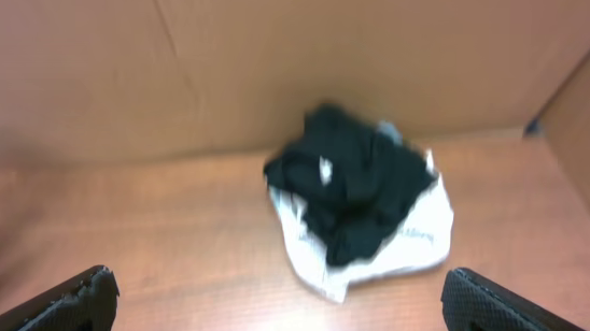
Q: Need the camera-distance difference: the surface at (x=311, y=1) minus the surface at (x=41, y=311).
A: ~39.2 centimeters
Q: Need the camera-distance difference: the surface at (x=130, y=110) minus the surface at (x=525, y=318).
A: ~52.8 centimeters
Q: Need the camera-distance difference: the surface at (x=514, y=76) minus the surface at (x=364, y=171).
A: ~8.8 centimeters
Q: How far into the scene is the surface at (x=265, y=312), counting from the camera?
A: ~55.4 centimeters
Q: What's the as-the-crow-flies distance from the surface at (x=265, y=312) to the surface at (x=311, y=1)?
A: ~46.5 centimeters
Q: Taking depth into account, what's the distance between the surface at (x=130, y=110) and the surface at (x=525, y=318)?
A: ~63.5 centimeters
